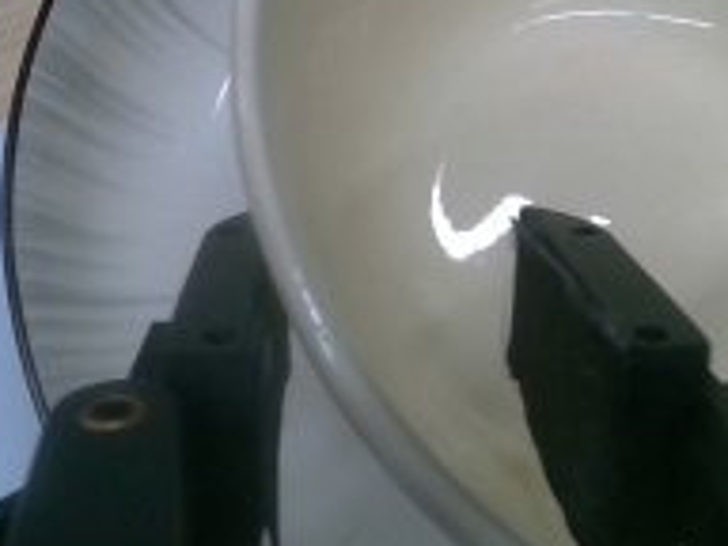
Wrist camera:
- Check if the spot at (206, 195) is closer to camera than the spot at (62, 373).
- no
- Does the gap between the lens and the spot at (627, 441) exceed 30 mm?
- yes
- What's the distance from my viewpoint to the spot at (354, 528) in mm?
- 126 mm
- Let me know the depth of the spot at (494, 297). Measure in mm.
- 121 mm
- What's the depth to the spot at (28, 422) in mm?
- 130 mm
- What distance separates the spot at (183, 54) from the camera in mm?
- 133 mm
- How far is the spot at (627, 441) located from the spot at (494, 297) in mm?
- 50 mm
